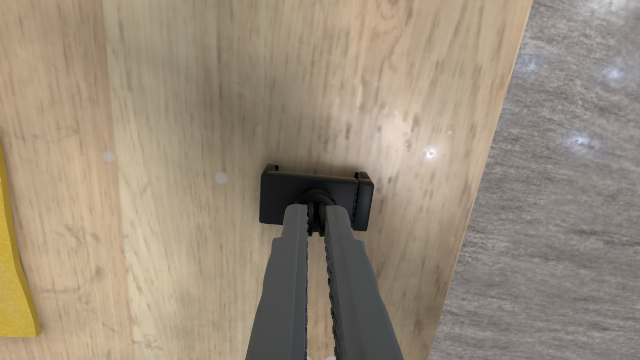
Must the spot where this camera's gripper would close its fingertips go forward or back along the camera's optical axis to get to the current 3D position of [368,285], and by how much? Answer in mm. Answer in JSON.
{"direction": "back", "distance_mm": 67}

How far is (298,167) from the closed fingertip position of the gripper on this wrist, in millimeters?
50

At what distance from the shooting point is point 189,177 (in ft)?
0.67

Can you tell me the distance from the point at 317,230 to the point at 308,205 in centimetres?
2.0

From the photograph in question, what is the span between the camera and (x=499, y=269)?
1283mm

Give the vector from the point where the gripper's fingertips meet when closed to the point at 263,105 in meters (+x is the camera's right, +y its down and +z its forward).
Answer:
(-0.033, -0.068, 0.025)

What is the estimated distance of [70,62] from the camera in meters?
0.18

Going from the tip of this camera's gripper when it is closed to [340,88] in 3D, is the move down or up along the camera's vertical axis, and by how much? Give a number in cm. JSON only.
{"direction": "up", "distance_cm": 7.8}

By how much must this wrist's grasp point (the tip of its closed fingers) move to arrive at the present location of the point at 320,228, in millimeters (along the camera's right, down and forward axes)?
(3, 3, -12)

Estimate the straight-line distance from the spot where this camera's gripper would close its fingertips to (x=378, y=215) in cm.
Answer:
6.8

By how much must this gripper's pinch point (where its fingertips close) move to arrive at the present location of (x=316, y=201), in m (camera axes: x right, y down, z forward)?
(0.000, -0.009, 0.001)

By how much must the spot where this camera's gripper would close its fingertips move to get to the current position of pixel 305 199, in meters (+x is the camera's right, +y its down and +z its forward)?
(-0.006, -0.010, 0.003)

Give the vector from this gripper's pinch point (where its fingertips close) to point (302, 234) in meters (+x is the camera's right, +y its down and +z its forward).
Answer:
(-0.005, 0.002, -0.035)

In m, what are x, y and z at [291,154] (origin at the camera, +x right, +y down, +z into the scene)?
(-0.019, -0.017, 0.202)

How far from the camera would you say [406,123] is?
198 mm

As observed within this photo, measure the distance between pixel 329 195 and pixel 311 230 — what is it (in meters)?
0.03

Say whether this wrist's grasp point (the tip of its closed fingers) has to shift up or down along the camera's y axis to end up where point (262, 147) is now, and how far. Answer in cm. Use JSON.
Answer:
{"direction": "up", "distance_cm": 4.2}

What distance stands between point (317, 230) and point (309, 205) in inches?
0.81

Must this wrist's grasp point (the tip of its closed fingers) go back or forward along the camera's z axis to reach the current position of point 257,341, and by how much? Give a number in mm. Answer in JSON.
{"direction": "back", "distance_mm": 90}

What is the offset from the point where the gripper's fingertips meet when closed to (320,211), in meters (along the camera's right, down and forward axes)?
(0.003, -0.005, -0.009)
